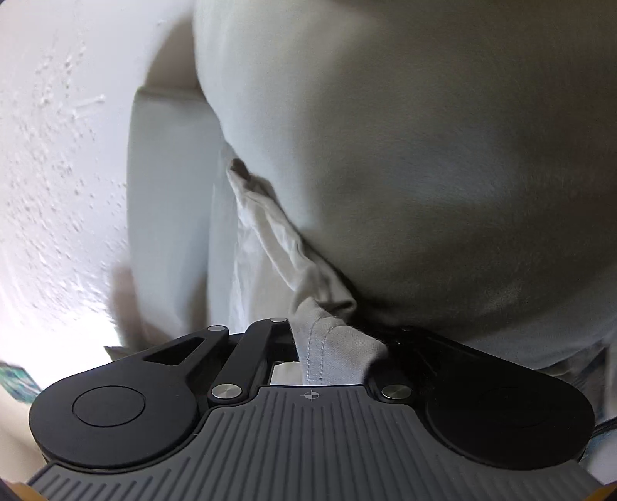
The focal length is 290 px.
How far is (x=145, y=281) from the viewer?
698 millimetres

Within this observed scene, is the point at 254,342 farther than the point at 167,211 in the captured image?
No

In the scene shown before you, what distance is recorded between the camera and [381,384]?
62 mm

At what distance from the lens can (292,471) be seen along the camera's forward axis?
0.039m

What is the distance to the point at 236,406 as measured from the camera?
0.055 metres

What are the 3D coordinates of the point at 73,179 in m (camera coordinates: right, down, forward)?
(-0.633, -0.184, 0.535)

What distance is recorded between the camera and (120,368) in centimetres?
6.0

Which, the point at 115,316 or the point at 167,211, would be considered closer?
the point at 167,211

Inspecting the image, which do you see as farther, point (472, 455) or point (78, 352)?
point (78, 352)

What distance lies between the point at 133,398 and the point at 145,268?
0.740 metres

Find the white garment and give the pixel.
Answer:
(327, 354)

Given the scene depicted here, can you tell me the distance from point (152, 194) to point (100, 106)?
27.4cm

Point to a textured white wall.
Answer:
[57,154]

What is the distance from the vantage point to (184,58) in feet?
1.588

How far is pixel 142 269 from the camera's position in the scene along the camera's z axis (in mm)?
676

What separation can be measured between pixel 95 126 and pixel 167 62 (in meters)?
0.234

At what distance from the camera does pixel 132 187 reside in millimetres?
540

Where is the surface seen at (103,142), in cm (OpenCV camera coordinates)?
(-51.5, -25.9, 52.4)
